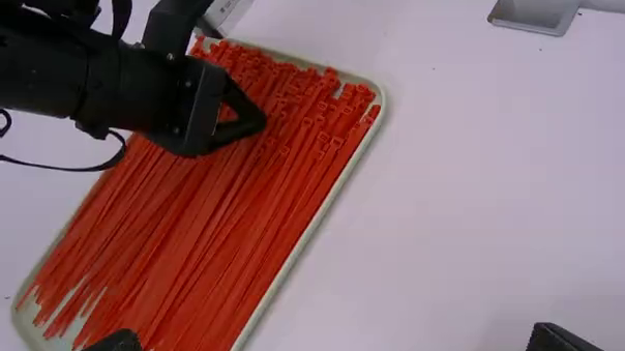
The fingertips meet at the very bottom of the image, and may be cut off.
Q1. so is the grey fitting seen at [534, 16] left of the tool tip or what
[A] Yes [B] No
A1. [B]

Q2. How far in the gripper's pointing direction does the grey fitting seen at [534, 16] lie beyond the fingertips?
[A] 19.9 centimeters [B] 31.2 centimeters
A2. [B]

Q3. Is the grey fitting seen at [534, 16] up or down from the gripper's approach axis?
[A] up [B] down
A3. [A]

